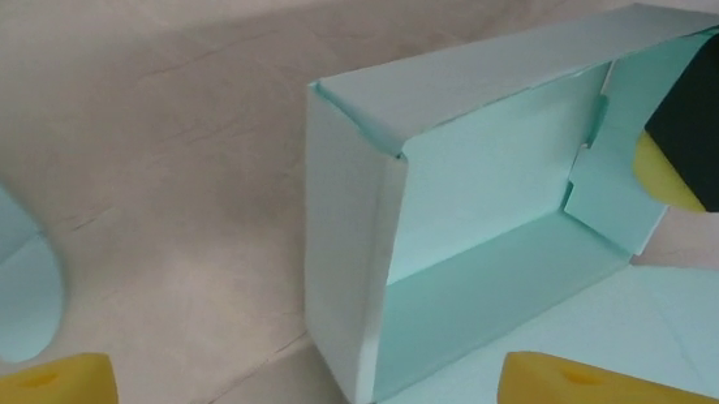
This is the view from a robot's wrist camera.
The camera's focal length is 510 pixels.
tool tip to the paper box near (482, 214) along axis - 13 centimetres
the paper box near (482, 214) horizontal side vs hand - Right
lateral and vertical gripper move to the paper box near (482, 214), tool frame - Right by 8 centimetres, down by 4 centimetres
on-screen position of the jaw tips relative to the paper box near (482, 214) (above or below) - Below
